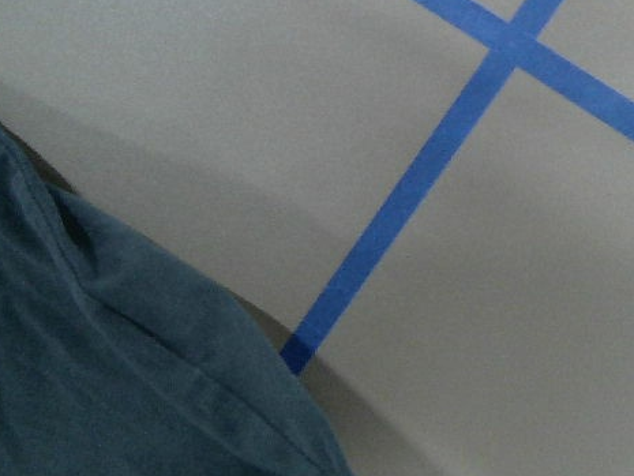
Point (571, 154) appears at a camera distance of 20cm.
The photo places point (258, 199) at a depth of 22cm.
Relative to the camera, point (25, 74) sits at a depth of 23cm.
The camera is separated from point (351, 117) by 21cm.
From the look of it, point (192, 434) is 20cm from the camera.
The photo places point (102, 107) at a depth of 23cm.
From the look of it, point (618, 310) is 20cm from the camera.
